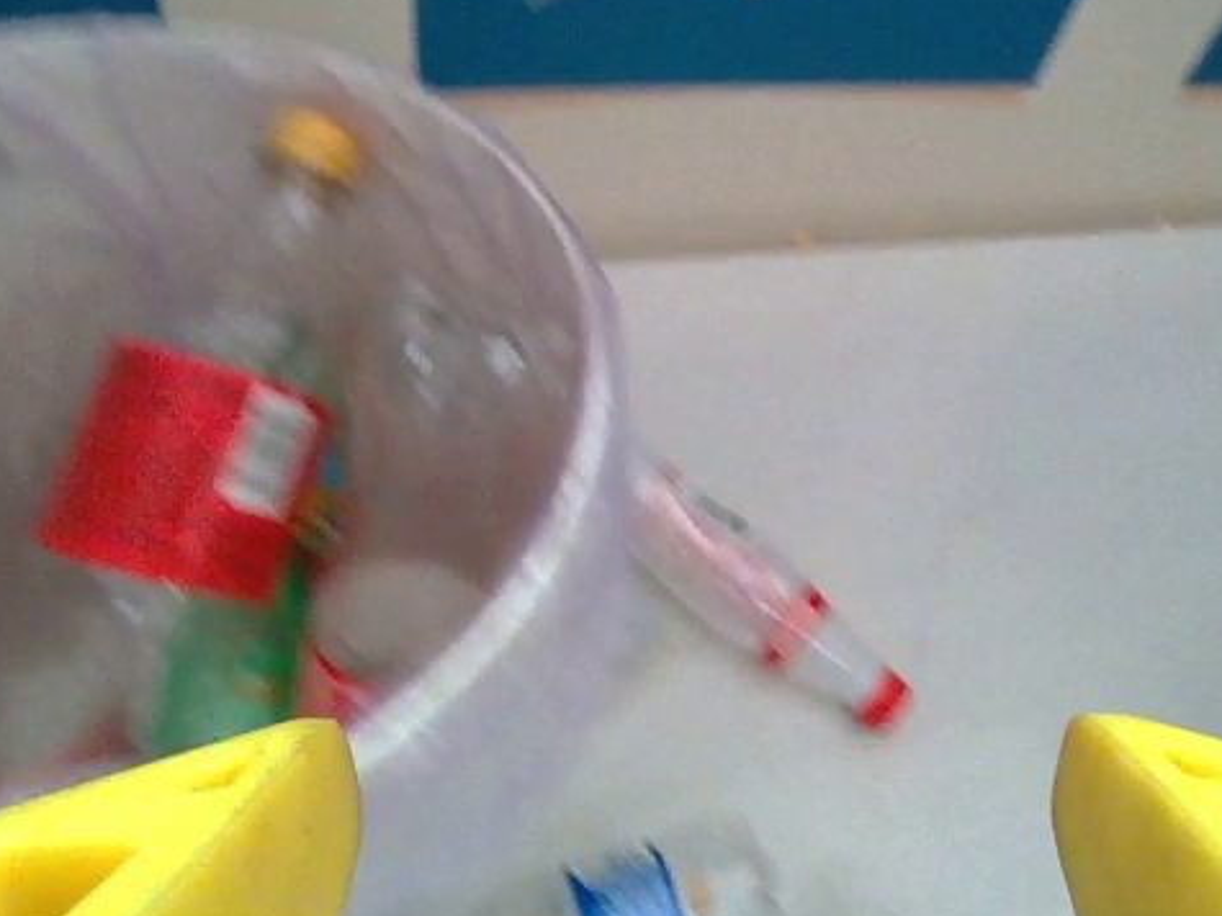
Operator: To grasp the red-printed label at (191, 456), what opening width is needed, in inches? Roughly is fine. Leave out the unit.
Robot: 3
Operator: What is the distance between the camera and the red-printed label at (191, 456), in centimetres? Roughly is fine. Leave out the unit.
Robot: 29
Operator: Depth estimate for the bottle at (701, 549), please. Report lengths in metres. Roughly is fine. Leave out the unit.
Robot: 0.52
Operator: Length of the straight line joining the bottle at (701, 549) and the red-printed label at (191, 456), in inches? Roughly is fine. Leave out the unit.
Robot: 11
